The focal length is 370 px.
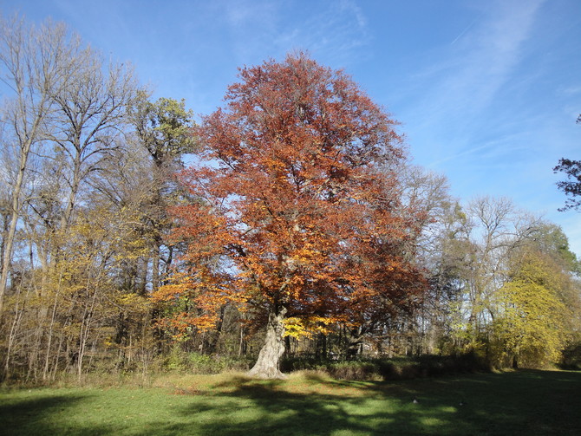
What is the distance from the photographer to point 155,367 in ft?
45.9

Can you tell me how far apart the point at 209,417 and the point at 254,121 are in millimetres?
11542

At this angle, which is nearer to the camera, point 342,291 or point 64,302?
point 64,302

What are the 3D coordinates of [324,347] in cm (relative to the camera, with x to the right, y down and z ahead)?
(207, 781, 2220)

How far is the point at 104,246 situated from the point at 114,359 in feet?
15.5

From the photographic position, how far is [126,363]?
577 inches

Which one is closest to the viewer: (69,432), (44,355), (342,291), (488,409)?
(69,432)

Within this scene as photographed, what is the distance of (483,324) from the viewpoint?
28.1 m

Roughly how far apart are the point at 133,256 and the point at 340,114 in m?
10.6

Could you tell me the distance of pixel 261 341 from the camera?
27953 millimetres

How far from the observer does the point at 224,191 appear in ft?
47.0

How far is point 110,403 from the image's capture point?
8.59m

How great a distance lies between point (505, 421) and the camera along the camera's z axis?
25.8 feet

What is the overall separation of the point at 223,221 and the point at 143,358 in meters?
5.76

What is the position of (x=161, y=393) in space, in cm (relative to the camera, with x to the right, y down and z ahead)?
(-367, 499, 1046)

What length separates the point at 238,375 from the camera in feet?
44.9

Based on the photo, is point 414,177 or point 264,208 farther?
point 414,177

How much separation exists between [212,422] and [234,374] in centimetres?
681

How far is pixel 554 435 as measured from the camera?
257 inches

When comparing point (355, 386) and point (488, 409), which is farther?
point (355, 386)

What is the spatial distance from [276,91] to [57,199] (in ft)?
41.4

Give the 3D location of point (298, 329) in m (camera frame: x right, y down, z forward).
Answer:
(0.30, 4.13, 13.57)

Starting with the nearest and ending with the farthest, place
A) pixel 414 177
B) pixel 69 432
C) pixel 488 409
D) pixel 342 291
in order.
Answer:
1. pixel 69 432
2. pixel 488 409
3. pixel 342 291
4. pixel 414 177
